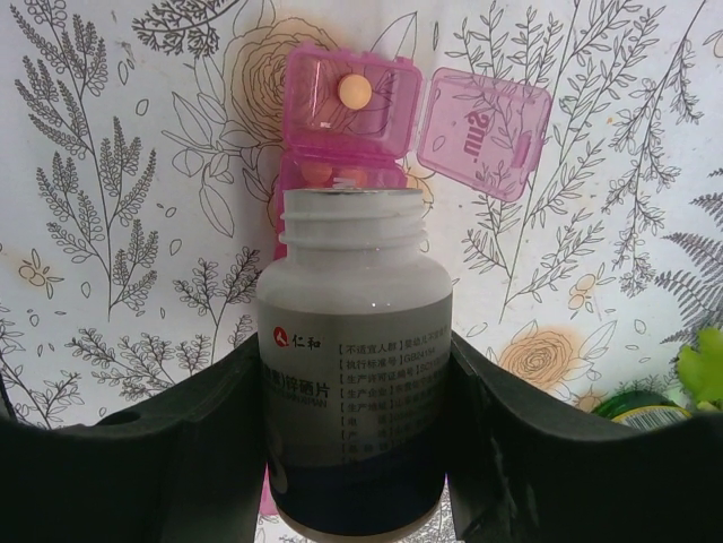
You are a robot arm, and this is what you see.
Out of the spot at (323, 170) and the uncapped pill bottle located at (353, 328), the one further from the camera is the spot at (323, 170).
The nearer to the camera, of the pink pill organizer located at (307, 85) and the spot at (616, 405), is the pink pill organizer located at (307, 85).
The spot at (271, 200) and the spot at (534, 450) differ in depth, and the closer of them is the spot at (534, 450).
